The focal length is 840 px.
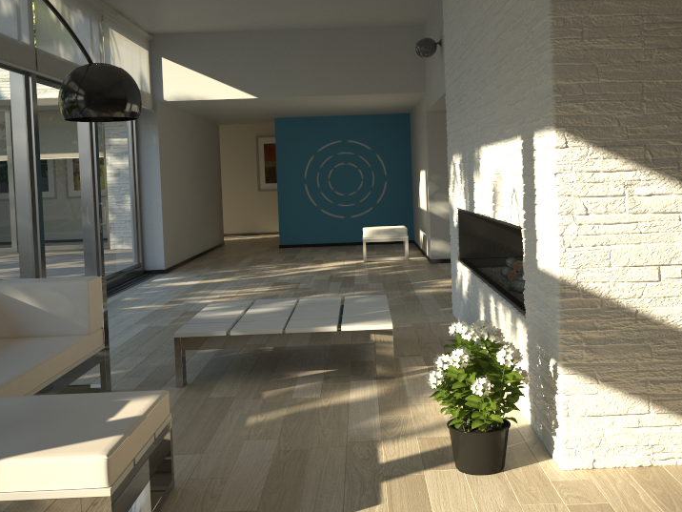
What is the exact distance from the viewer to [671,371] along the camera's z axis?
316cm

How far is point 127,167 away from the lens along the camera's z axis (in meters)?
10.4

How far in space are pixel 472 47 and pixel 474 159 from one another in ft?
2.26

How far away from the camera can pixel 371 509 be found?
2925 mm

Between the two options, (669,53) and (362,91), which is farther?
(362,91)

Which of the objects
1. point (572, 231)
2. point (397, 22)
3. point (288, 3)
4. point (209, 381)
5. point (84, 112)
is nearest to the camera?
point (84, 112)

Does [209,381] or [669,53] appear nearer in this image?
[669,53]

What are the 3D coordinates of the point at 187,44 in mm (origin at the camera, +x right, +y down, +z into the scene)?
(-1953, -2687, 10691)

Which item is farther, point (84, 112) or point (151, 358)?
point (151, 358)

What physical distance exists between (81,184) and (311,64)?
140 inches

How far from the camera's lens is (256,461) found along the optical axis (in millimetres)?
3477

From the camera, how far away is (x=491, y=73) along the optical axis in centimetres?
446

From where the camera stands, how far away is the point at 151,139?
35.5 feet

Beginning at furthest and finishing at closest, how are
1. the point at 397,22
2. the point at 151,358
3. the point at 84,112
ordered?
the point at 397,22, the point at 151,358, the point at 84,112

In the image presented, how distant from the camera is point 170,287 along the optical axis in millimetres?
9473

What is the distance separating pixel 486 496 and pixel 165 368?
2817 mm

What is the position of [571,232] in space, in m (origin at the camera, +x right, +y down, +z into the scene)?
(0.86, -0.09, 3.12)

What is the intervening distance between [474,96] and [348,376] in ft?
6.03

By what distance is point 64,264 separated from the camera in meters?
7.94

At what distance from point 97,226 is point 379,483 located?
6.41 m

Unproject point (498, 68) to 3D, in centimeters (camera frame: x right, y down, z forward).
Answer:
(80, -96, 423)

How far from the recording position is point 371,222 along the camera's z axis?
14.3 meters

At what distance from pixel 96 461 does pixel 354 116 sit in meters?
12.1
